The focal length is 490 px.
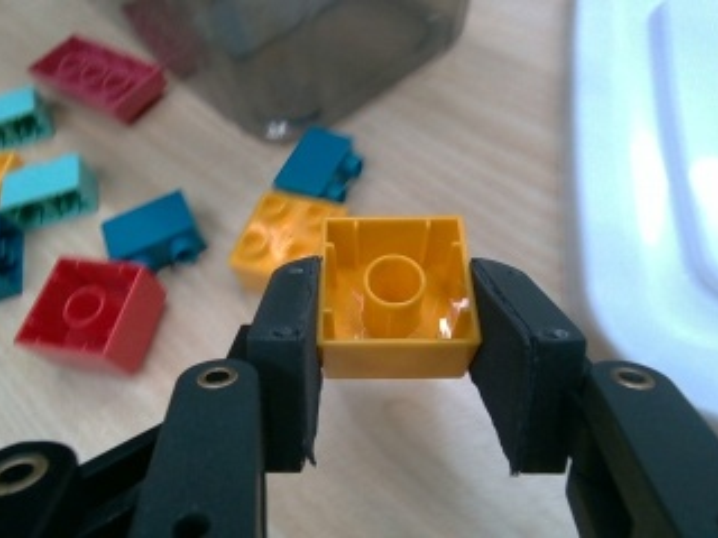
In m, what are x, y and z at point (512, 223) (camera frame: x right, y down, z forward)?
(0.056, -0.017, 0.178)

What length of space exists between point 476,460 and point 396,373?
5.9 centimetres

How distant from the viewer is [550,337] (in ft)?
0.235

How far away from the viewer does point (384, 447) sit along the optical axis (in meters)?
0.142

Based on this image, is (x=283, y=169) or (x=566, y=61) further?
(x=566, y=61)

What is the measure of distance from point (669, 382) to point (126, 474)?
0.248ft

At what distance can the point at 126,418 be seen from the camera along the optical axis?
15.3 cm

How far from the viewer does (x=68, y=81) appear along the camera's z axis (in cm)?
23.4

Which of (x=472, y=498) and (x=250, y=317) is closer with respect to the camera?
(x=472, y=498)

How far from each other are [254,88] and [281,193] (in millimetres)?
44

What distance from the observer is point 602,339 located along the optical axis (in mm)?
143

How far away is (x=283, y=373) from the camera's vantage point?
74mm

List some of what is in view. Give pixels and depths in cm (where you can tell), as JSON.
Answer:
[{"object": "red square brick", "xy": [93, 310], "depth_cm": 15.6}, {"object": "orange brick", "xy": [398, 297]}]

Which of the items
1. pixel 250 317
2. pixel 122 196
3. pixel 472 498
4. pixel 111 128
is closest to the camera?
pixel 472 498

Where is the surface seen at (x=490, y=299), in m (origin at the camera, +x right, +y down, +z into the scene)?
(0.023, 0.005, 0.086)

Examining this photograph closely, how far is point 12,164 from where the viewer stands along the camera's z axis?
20.0 centimetres

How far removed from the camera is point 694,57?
0.204m

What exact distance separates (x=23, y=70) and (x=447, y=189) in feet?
0.772
